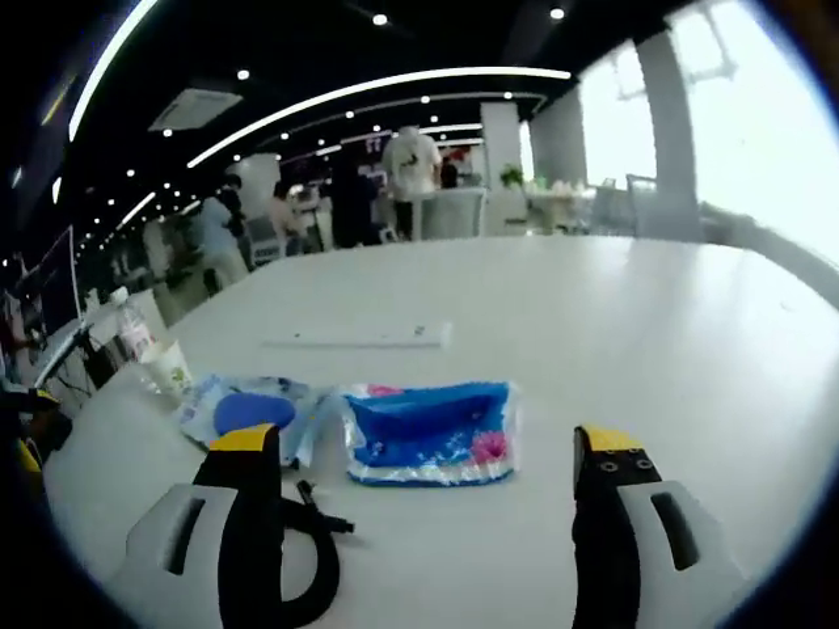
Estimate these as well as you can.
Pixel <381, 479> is zero centimetres above the work surface.
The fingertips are nine centimetres off the work surface.
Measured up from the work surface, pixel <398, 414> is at three centimetres.
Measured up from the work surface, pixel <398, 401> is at four centimetres.
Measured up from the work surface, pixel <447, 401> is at four centimetres.
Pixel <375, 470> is zero centimetres above the work surface.
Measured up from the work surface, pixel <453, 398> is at four centimetres.
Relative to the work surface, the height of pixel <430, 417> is three centimetres.
